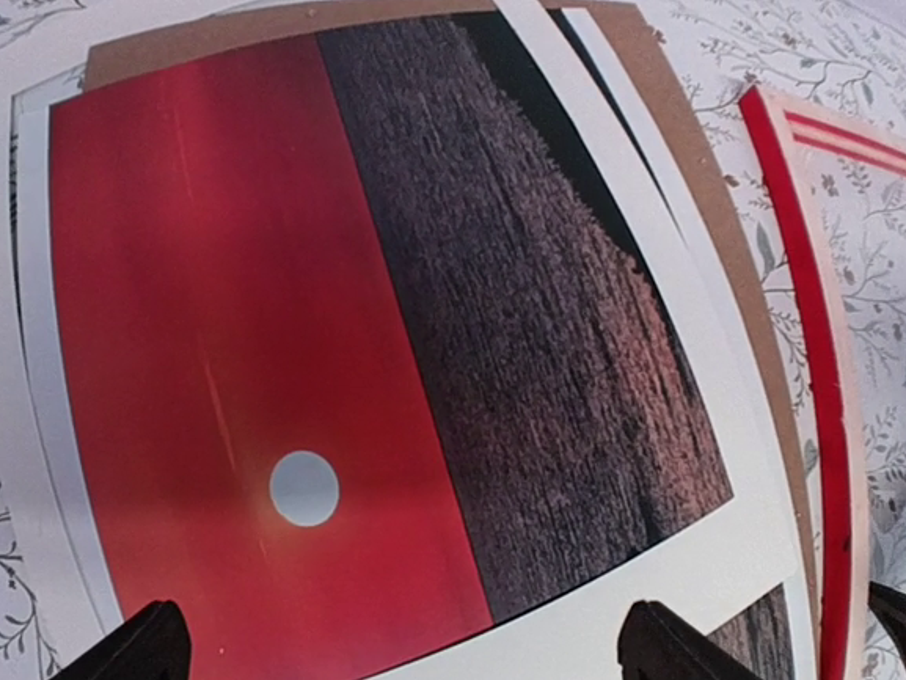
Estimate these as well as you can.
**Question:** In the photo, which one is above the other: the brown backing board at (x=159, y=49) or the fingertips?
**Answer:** The brown backing board at (x=159, y=49)

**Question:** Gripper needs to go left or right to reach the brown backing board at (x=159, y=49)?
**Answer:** Left

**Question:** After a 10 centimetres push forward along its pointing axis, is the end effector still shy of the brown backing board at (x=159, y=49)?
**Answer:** Yes

